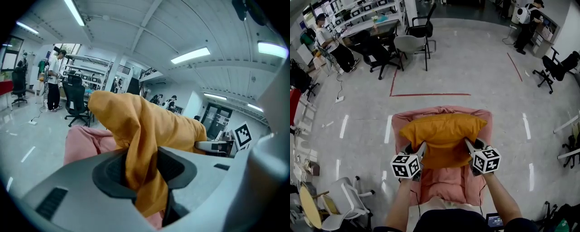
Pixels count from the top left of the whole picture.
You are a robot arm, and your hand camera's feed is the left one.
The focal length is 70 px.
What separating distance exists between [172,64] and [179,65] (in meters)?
0.304

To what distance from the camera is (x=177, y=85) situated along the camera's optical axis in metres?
3.859

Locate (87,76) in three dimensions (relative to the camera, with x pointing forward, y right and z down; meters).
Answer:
(1.852, -2.061, -1.389)

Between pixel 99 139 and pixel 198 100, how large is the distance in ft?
15.526

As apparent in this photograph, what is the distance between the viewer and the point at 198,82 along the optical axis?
9.184 feet

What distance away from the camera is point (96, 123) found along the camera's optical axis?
163.2cm

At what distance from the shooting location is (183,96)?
3453 millimetres

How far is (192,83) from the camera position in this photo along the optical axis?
3.104 metres

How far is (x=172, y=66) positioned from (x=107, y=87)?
9.988ft

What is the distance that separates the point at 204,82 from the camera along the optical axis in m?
2.542

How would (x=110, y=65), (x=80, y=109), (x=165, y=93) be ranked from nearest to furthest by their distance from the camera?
(x=80, y=109), (x=110, y=65), (x=165, y=93)

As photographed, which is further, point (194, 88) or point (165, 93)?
point (165, 93)

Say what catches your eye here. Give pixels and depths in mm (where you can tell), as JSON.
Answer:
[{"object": "orange fabric", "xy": [141, 168]}, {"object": "pink armchair", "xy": [83, 141], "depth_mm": 183}]

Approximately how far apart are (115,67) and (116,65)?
0.125m

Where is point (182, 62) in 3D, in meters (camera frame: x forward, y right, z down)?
(2.088, 1.461, -2.004)

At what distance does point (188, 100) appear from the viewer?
3202 mm

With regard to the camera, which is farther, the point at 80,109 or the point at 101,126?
the point at 101,126

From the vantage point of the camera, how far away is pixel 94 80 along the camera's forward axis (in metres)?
2.052
